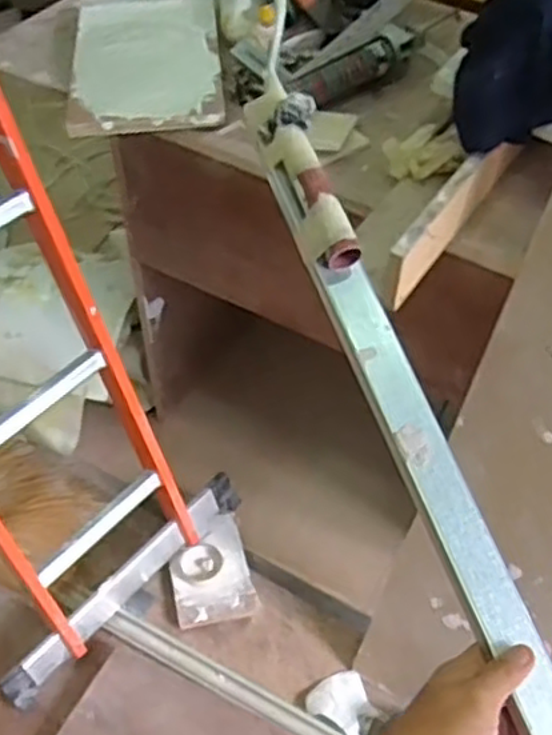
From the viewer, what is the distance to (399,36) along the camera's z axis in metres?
1.332

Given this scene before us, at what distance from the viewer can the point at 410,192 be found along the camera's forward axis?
1.082 metres

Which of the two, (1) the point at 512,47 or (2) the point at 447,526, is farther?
(1) the point at 512,47

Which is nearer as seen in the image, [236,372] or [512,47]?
[512,47]

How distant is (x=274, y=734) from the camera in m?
1.296

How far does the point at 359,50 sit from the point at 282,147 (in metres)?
0.747

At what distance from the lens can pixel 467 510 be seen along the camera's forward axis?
0.501m

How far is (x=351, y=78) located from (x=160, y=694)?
106.6 centimetres

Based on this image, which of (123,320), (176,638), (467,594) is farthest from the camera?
(123,320)

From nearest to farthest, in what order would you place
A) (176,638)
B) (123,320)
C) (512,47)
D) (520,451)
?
1. (512,47)
2. (520,451)
3. (176,638)
4. (123,320)

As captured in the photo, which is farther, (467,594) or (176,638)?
(176,638)

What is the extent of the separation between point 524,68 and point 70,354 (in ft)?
3.524

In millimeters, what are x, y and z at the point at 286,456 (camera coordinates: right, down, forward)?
(22, 204, 1748)

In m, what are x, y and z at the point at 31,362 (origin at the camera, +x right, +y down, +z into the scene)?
(-0.528, -0.006, 1.711)

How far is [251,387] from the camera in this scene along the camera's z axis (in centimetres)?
171.4

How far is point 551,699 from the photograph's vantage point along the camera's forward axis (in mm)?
446

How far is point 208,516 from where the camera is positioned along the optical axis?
1.578m

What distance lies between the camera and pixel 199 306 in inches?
64.94

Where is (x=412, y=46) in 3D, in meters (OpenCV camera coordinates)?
(0.220, -0.508, 1.334)

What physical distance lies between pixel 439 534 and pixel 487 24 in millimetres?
784

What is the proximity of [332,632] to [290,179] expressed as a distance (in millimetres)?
1074

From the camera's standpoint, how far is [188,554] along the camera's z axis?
5.027 ft

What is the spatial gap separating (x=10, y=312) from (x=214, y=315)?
470 millimetres
